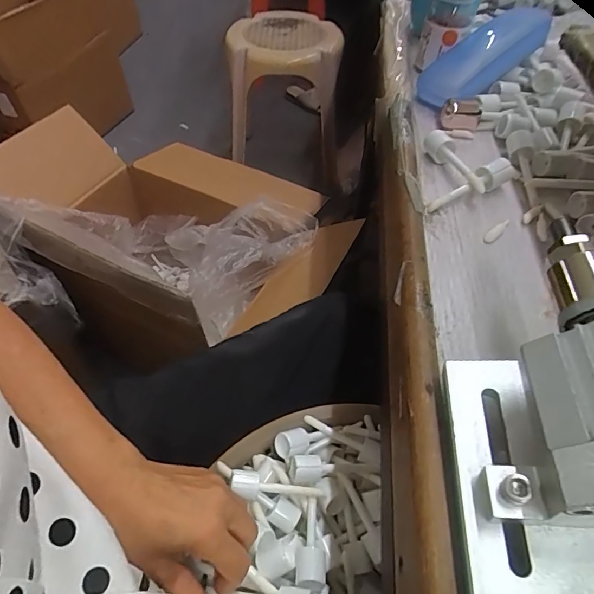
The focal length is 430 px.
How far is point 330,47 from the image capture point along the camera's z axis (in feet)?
3.853

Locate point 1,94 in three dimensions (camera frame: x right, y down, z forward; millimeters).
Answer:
(-877, -601, 1281)

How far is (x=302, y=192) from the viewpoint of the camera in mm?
1028

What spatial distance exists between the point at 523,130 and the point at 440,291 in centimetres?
18.5

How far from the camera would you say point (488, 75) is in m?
0.392

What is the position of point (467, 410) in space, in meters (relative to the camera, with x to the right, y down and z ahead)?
(0.082, 0.054, 0.206)

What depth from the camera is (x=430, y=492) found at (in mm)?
199

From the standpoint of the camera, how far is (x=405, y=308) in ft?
0.866

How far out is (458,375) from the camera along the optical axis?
21.7 centimetres

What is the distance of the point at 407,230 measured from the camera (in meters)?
0.300

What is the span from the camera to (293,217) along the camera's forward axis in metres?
0.838

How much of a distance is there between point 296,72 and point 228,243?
0.682 m

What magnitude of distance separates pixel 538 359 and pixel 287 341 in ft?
0.796

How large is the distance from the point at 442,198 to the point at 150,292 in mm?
422

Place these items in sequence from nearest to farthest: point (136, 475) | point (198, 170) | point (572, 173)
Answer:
point (136, 475), point (572, 173), point (198, 170)

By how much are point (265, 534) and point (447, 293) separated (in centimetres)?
21.5

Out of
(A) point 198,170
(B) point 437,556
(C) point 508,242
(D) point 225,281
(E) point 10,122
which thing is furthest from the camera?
(E) point 10,122

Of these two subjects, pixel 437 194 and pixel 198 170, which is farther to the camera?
pixel 198 170

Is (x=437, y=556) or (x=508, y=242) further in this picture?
(x=508, y=242)

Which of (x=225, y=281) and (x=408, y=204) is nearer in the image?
(x=408, y=204)

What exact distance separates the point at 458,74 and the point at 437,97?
0.027 meters

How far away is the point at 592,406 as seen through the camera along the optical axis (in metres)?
0.155

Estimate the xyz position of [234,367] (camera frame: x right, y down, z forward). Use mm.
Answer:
(-56, 63, 389)
